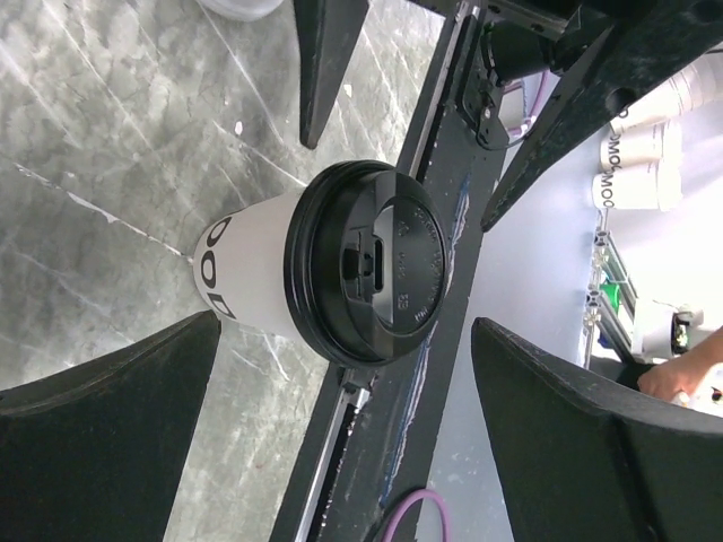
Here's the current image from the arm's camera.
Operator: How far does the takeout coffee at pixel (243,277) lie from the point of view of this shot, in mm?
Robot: About 194 mm
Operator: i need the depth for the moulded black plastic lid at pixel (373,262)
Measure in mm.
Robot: About 174 mm
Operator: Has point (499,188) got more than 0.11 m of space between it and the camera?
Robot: Yes
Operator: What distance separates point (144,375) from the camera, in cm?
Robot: About 10.1 cm
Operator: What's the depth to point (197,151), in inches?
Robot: About 9.6 in
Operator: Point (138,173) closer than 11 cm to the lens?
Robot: No
